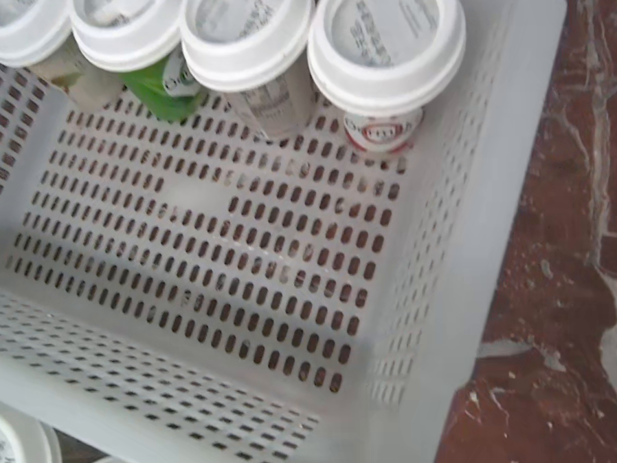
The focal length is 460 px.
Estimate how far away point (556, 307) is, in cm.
24.7
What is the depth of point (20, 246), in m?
0.336
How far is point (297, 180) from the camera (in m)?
0.294
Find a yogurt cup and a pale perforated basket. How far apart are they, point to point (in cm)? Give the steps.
Yogurt cup: at (387, 41), depth ≈ 22.0 cm
Pale perforated basket: at (222, 299), depth ≈ 28.7 cm
Offset across the image ≈ 14.3 cm
Depth offset = 28.7 - 22.0 = 6.7 cm
Distance = sqrt(offset across the image^2 + depth offset^2) = sqrt(14.3^2 + 6.7^2) = 15.8 cm
